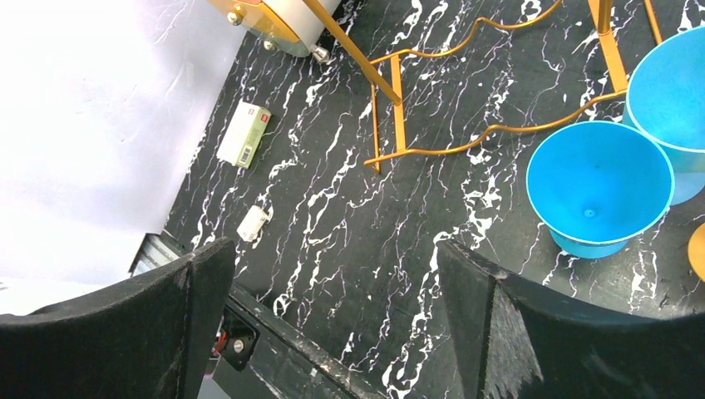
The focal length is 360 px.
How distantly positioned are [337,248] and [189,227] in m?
0.359

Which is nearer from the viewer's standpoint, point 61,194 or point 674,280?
point 674,280

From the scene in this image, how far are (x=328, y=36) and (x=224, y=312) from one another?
51.1 cm

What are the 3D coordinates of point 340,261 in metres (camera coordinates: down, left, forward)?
(0.083, 0.018, 0.517)

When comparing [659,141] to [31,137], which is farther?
[31,137]

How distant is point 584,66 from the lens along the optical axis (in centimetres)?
41.0

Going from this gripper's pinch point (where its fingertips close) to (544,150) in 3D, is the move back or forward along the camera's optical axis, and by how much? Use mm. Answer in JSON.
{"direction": "forward", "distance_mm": 115}

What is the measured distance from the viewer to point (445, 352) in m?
0.416

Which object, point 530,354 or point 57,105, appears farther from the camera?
point 57,105

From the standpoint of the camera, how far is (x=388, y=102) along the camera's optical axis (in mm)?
539

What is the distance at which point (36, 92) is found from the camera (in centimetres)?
56.3

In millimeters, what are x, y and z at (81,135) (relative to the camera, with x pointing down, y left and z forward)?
(-118, 476, 626)

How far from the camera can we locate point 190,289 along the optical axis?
4.20 inches

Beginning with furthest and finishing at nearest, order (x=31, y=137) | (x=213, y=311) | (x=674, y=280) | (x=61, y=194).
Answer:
(x=61, y=194)
(x=31, y=137)
(x=674, y=280)
(x=213, y=311)

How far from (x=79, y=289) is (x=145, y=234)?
15.5cm

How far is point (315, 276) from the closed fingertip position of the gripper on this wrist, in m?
0.398

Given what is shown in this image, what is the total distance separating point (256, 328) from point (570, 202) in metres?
0.473

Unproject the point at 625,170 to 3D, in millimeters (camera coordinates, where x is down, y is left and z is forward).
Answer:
(-24, -206, 269)

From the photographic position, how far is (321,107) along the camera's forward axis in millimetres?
606

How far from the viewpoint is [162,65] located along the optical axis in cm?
68.8

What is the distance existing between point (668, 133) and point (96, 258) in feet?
2.924

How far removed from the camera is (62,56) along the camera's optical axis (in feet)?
1.882

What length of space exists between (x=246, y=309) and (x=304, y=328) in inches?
4.87

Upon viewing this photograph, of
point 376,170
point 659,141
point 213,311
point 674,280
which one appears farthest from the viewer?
point 376,170

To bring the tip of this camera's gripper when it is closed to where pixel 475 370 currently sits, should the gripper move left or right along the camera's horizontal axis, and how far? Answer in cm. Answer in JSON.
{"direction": "right", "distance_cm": 4.4}

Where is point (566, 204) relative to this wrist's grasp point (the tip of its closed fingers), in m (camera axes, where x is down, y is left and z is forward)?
(-0.017, -0.200, 0.172)

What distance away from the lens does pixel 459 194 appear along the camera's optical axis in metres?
0.451
